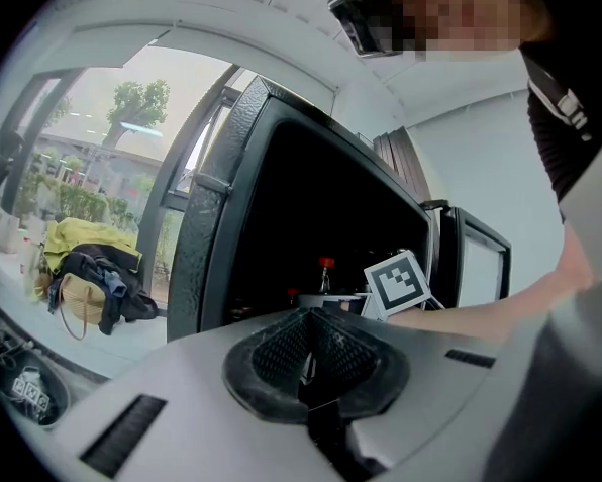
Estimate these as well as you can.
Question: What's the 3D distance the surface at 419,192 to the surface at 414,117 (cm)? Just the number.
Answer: 168.0

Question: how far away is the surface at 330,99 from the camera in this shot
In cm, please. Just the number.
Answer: 109.4

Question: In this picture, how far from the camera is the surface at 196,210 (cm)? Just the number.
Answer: 7.8

